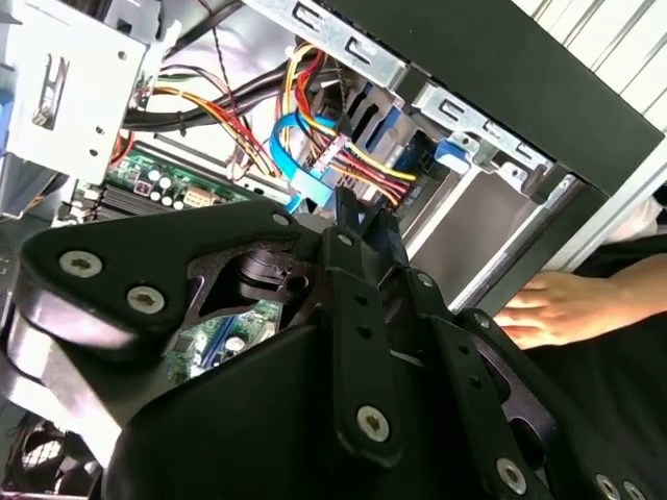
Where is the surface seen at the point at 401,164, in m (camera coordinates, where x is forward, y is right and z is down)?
(0.205, 0.035, -0.042)

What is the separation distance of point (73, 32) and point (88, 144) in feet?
0.129

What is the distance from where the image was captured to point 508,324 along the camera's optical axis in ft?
1.533

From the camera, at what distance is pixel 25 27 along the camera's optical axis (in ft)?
0.442

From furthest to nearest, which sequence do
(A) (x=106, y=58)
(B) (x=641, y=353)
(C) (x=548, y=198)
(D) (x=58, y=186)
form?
(B) (x=641, y=353) → (D) (x=58, y=186) → (C) (x=548, y=198) → (A) (x=106, y=58)

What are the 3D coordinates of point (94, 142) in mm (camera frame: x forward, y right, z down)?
(159, -92, -41)

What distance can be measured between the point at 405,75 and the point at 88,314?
0.141 m

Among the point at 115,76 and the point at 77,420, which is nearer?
the point at 77,420

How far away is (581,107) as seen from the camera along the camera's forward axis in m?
0.177

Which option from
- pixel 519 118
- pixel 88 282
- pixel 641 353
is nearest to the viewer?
pixel 88 282

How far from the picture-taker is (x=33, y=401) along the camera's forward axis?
79mm

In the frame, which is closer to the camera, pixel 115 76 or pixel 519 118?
pixel 115 76

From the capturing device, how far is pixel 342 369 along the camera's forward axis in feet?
0.235

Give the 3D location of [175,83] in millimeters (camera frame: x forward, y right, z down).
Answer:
(282, -108, -113)

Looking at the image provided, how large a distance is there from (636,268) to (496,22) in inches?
17.94

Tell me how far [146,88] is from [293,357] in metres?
0.228

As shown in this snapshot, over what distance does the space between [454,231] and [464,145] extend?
0.112 meters

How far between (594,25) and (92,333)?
1.370 ft

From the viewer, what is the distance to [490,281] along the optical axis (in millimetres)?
232

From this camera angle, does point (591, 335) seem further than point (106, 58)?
Yes

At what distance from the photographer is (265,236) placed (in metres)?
0.101

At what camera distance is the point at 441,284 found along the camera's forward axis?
0.286 meters

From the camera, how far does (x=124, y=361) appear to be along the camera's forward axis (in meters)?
0.068
